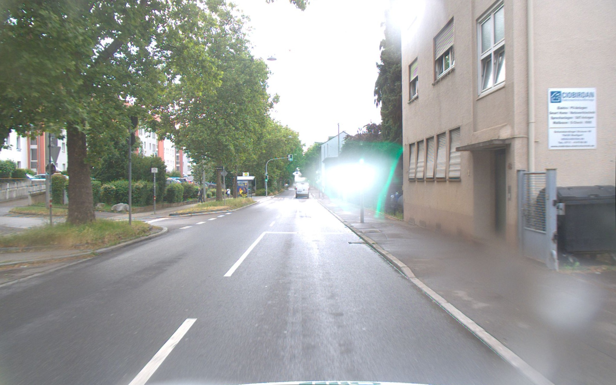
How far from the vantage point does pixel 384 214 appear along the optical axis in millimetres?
27477

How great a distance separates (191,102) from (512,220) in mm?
30258

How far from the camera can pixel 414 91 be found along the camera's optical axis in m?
21.2

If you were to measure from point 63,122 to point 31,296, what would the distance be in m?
6.16

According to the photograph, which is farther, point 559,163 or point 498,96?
point 498,96

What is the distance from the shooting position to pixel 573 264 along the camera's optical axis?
9604mm

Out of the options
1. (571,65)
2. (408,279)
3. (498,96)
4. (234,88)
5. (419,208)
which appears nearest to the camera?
(408,279)

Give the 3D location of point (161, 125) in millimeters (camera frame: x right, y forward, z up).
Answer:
(-11590, 39511, 4662)

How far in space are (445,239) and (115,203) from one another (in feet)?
100

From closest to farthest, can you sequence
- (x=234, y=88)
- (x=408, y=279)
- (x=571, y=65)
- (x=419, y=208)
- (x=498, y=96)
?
(x=408, y=279) < (x=571, y=65) < (x=498, y=96) < (x=419, y=208) < (x=234, y=88)

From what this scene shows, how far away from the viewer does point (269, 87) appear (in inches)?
1706

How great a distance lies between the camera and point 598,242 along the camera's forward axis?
31.9 ft

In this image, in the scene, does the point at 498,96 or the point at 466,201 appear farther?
the point at 466,201

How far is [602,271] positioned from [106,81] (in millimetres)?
13325

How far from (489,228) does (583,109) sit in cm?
375

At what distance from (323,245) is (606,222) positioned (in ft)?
23.1

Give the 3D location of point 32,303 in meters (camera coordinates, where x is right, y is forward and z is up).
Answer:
(-3.80, 7.03, -1.47)

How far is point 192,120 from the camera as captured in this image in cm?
3746

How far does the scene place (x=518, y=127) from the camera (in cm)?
1070

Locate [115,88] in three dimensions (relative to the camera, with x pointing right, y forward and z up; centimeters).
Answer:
(-600, 1571, 293)

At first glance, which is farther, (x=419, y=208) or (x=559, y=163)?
(x=419, y=208)

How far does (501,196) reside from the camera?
13.1m

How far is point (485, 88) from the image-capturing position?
1298 centimetres
